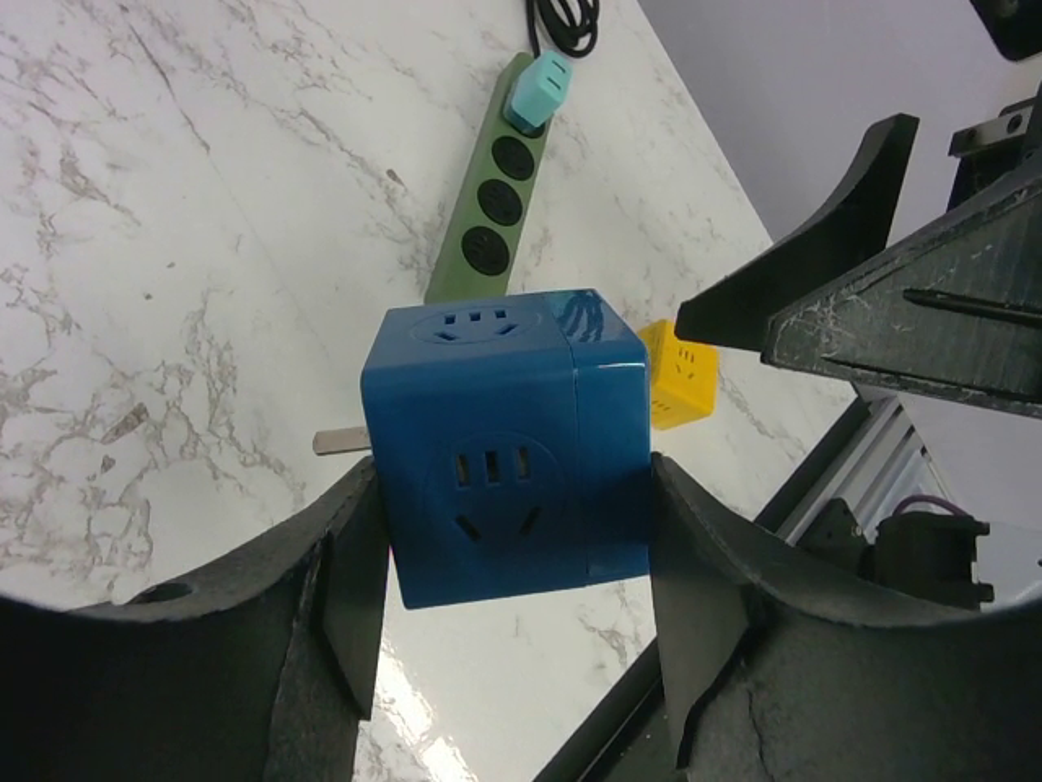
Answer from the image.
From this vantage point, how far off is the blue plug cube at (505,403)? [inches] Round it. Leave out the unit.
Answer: 5
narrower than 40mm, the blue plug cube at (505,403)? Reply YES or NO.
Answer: NO
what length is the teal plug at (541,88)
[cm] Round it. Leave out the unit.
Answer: 6
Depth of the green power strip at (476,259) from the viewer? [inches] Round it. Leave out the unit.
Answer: 17
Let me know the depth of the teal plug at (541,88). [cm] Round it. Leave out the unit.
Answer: 45
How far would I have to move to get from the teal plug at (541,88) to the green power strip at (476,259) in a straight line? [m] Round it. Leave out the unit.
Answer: 0.13
